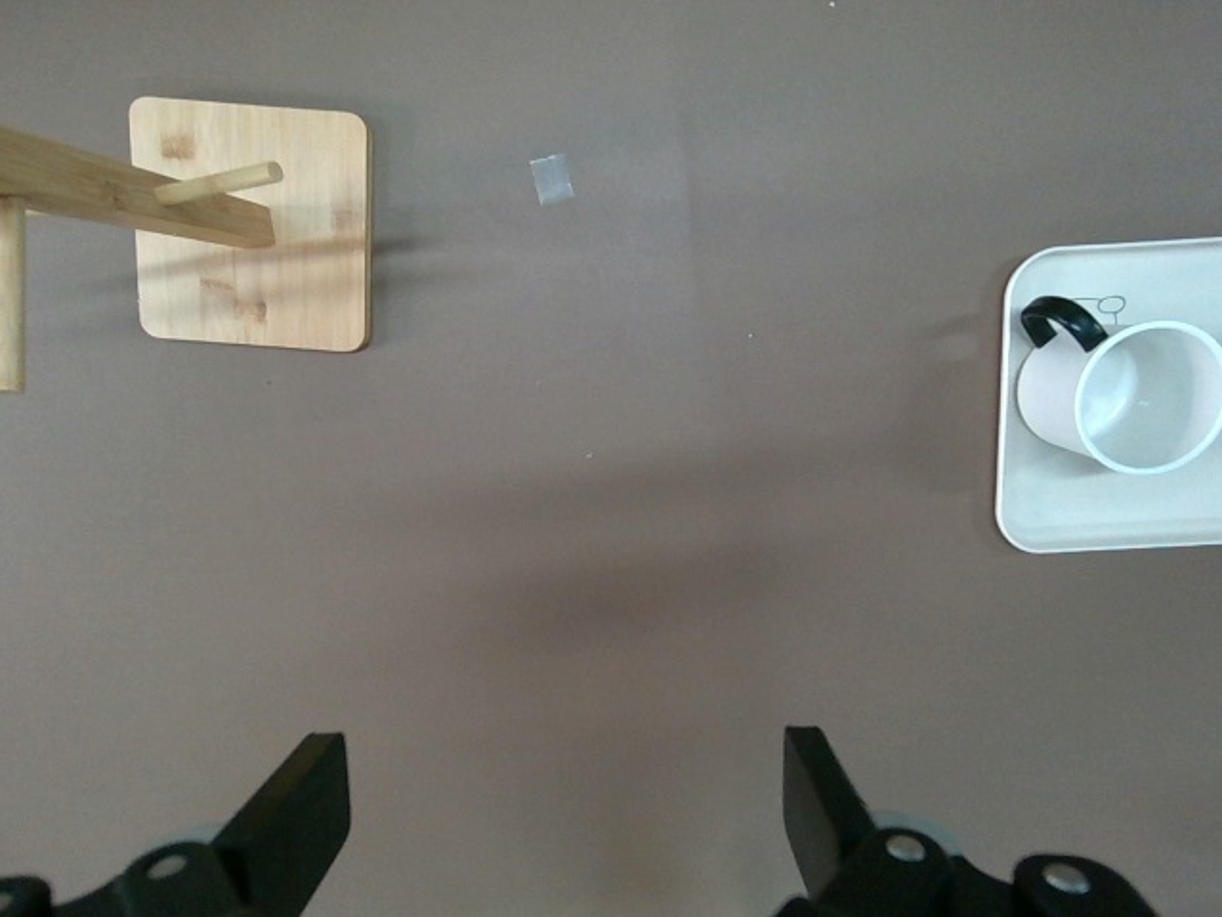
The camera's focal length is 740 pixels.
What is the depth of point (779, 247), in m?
0.514
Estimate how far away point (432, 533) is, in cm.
55.7
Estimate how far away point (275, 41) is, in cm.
49.3
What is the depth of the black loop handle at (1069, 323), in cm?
49.0
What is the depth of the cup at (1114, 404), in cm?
49.3
